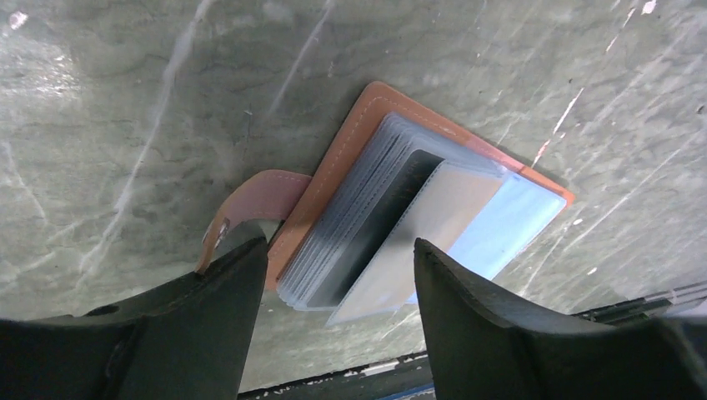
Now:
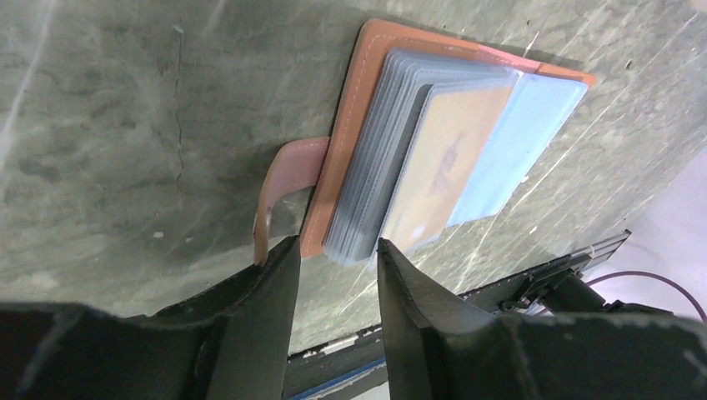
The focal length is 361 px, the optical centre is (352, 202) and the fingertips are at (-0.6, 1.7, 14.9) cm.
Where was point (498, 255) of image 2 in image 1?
[551, 294]
